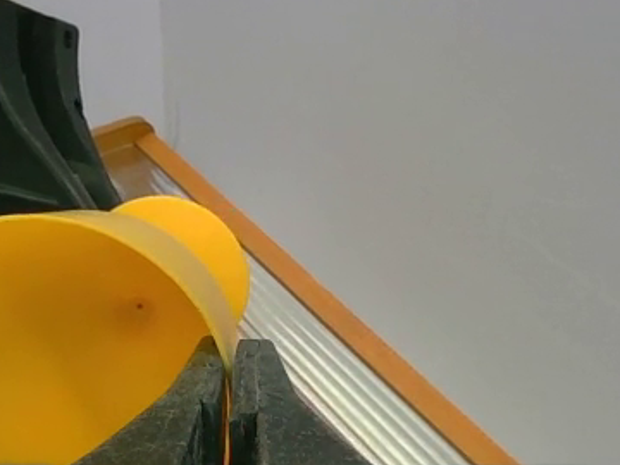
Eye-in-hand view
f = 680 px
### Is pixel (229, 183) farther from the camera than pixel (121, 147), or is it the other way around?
Pixel (229, 183)

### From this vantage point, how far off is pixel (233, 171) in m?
Approx. 0.887 m

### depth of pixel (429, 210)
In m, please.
Approx. 0.641 m

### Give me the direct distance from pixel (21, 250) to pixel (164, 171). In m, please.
Approx. 0.455 m

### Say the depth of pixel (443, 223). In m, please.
Approx. 0.632 m

